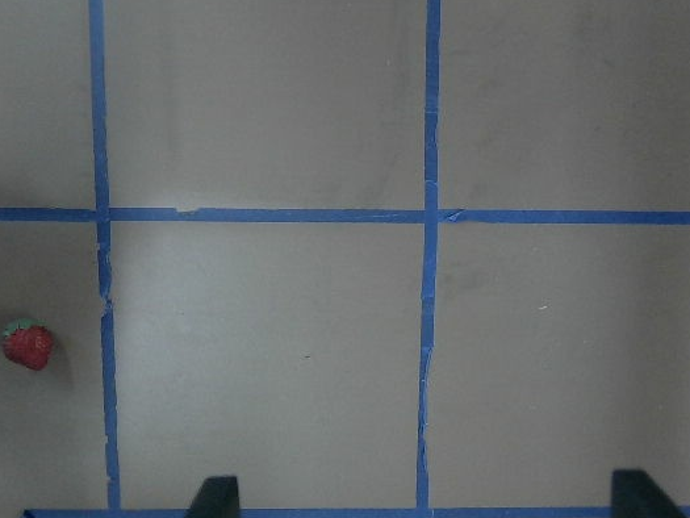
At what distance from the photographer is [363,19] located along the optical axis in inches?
17.28

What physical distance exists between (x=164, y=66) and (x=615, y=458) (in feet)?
1.493

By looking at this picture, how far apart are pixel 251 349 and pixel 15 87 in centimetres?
25.3

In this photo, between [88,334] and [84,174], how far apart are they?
120mm

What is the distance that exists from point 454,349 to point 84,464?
300 millimetres

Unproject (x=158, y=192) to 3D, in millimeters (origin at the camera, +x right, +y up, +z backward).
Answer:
(-137, 49, -456)

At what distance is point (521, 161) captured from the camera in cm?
44.8

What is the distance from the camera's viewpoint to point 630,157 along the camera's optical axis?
17.55 inches

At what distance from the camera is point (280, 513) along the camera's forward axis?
19.06 inches

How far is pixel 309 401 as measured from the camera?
1.551 ft

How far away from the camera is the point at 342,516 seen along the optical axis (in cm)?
48.3

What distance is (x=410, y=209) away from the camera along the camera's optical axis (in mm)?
454

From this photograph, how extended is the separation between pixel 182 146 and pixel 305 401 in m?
0.212

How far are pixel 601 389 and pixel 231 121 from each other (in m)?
0.348

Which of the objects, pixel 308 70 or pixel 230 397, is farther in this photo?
pixel 230 397

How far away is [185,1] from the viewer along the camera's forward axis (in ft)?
1.444

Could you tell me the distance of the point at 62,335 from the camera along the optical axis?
1.541 feet

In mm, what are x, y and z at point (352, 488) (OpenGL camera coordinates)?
(6, -181, -480)

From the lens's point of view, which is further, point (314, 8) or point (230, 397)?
point (230, 397)

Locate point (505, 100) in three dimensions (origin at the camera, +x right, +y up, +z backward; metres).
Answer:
(0.117, 0.116, -0.443)
